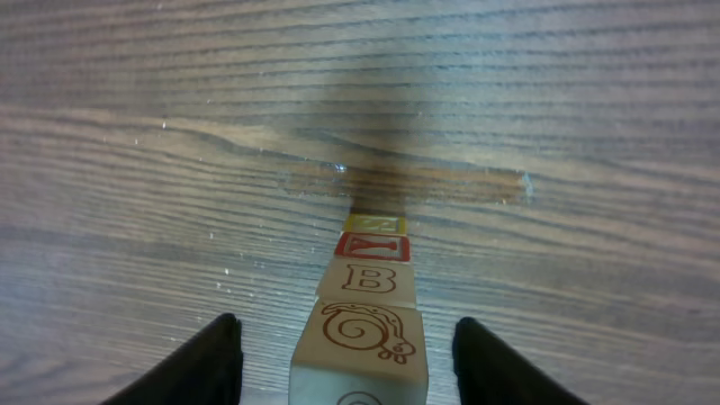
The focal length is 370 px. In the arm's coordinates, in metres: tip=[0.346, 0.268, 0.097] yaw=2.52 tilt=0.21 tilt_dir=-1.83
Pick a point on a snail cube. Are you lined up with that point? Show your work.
Snail cube: pixel (358, 365)
Spot straight below the gripper: (356, 334)
Error right in the image ~ 0.002 m
Error up in the image ~ 0.004 m
Image right, in the arm's axes = (cos(yaw), sin(yaw)) = (cos(2.52), sin(2.52)) = (-0.813, 0.582)
Image up, in the arm's axes = (-sin(yaw), cos(yaw)) = (-0.582, -0.813)
Move = error right * image right + error up * image up = 0.002 * (-0.813, 0.582) + 0.004 * (-0.582, -0.813) = (-0.004, -0.002) m
Goal = tip + move = (0.346, 0.268) + (-0.004, -0.002) = (0.342, 0.266) m
Length of the move = sqrt((-0.004)**2 + (-0.002)**2) = 0.004 m
Lined up (within 0.02 m)? 0.004 < 0.02, so yes
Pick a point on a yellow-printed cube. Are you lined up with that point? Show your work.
Yellow-printed cube: pixel (371, 224)
Spot straight below the gripper: (356, 334)
Error right in the image ~ 0.000 m
Error up in the image ~ 0.003 m
Image right, in the arm's axes = (cos(yaw), sin(yaw)) = (cos(2.52), sin(2.52)) = (-0.813, 0.582)
Image up, in the arm's axes = (-sin(yaw), cos(yaw)) = (-0.582, -0.813)
Move = error right * image right + error up * image up = 0.000 * (-0.813, 0.582) + 0.003 * (-0.582, -0.813) = (-0.002, -0.002) m
Goal = tip + move = (0.346, 0.268) + (-0.002, -0.002) = (0.344, 0.266) m
Length of the move = sqrt((-0.002)**2 + (-0.002)**2) = 0.003 m
Lined up (within 0.02 m)? 0.003 < 0.02, so yes
